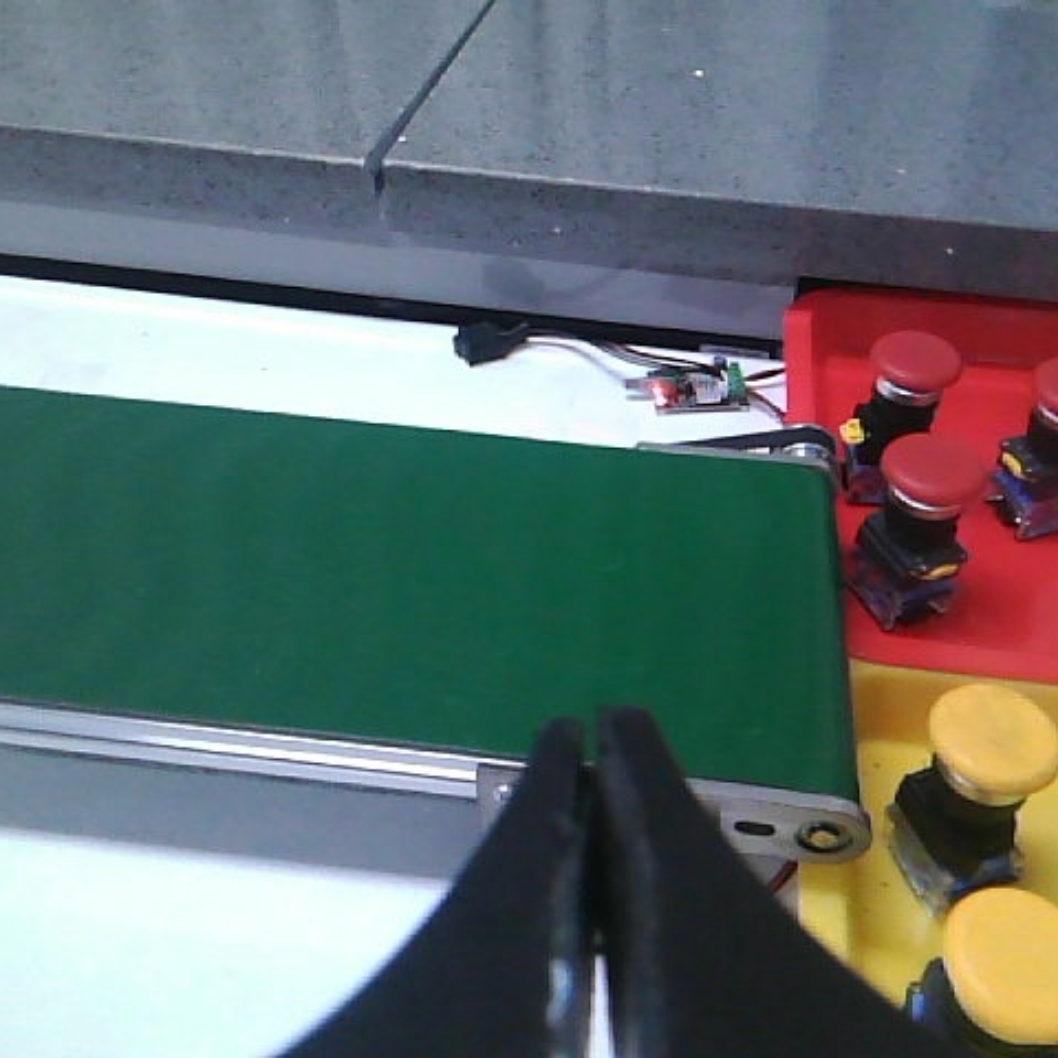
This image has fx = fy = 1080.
**Question:** is the yellow button @ (1023,968) farther from the camera than the red button @ (915,362) or closer? one word please
**Answer:** closer

**Question:** In the image, should the yellow button @ (1023,968) move up or down to reach the red button @ (915,362)?
**Answer:** up

**Question:** if the fingers only open to 0.61 inches, is the red button @ (915,362) too wide for them?
**Answer:** yep

